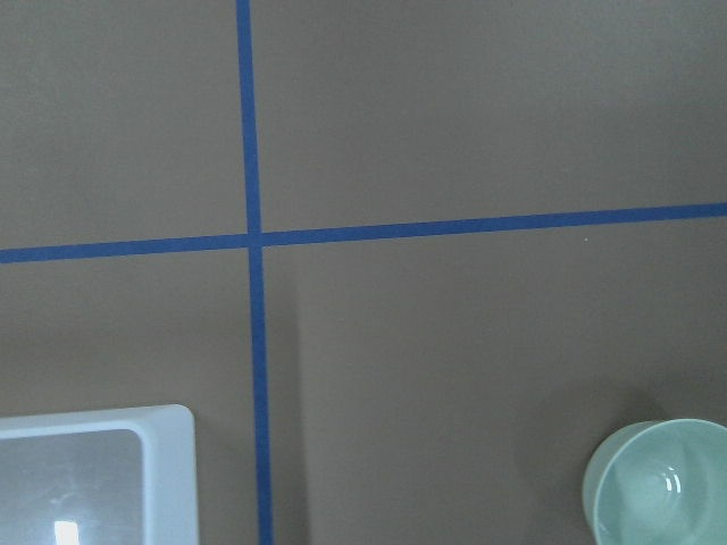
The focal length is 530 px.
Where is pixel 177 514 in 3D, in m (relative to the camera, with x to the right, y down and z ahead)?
(-0.109, 0.140, 0.309)

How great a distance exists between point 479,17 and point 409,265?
19.3 centimetres

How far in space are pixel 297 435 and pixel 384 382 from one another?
0.07m

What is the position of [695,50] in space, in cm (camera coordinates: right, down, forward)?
(24.9, -16.9, 39.4)

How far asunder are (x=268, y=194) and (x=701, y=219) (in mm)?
317

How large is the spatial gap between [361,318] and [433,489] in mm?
130

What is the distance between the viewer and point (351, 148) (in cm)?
38.5

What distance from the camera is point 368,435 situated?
371mm

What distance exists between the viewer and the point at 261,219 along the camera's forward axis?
380 millimetres

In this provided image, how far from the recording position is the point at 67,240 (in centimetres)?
37.7

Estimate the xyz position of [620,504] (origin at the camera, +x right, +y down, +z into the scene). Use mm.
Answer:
(181, 162, 371)

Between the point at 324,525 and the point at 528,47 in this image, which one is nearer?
the point at 324,525

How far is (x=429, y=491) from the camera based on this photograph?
370mm

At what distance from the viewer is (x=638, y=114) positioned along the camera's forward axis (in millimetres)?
390

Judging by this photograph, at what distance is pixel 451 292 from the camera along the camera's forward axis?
379mm

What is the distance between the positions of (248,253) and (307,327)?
6.8 centimetres

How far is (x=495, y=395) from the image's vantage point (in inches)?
14.76

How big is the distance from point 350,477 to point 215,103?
0.28 meters

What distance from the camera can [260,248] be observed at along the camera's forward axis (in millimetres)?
379

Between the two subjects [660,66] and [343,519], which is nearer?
[343,519]
